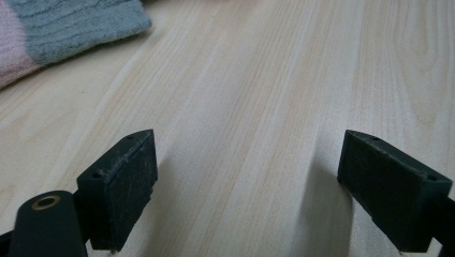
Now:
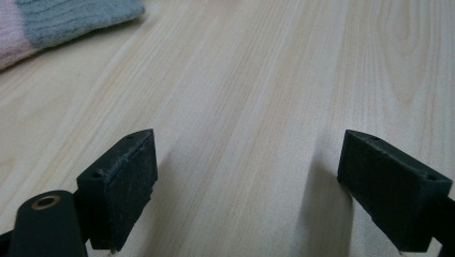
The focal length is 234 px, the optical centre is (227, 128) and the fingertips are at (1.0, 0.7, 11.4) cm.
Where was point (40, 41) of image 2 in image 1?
[42, 57]
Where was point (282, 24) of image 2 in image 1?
[295, 37]
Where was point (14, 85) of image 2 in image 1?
[15, 103]
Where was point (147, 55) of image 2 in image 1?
[154, 71]
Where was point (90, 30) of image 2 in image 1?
[95, 45]
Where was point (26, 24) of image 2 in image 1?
[28, 39]
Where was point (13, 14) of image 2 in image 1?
[15, 29]
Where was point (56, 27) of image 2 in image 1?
[59, 42]
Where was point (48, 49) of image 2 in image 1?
[51, 65]
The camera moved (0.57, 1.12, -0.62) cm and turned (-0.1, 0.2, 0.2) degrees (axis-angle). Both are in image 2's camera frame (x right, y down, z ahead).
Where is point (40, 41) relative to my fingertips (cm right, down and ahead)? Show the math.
Same point in image 1: (42, 57)
Lens distortion: small
Corrected for the turn = (42, 57) rotated by (0.1, -0.2, -0.2) degrees = (40, 57)
Shift in y = 57 − 41 = 16 px
Pixels from centre = 57 − 128 = -71 px
Depth = (focal length × move down − pixels from centre × move ahead) / shift = (234 × 1.12 − (-71) × (-0.62)) / 16 = (262.08 − 44.02) / 16 = 218.06 / 16 = 13.6 cm
Right of the camera ≈ -11.0 cm
Down from the camera ≈ -5.2 cm
From the fingertips = (right, down, depth) − fingertips = (-11.0, -5.2, 13.6) − (1.0, 0.7, 11.4) = (-12.0, -5.9, 2.2) cm
Between the fingers? no
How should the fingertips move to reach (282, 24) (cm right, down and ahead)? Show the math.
Same point in image 1: (295, 37)
Lens distortion: small
Corrected for the turn = (295, 37) rotated by (0.1, -0.2, -0.2) degrees = (294, 36)
Shift in x = 294 − 282 = 12 px
Pixels from centre = 294 − 227 = 67 px
Depth = (focal length × move right − pixels from centre × move ahead) / shift = (234 × 0.57 − 67 × (-0.62)) / 12 = (133.38 − (-41.54)) / 12 = 174.92 / 12 = 14.6 cm
Right of the camera ≈ 3.4 cm
Down from the camera ≈ -6.6 cm
From the fingertips = (right, down, depth) − fingertips = (3.4, -6.6, 14.6) − (1.0, 0.7, 11.4) = (2.4, -7.3, 3.2) cm
Between the fingers? no
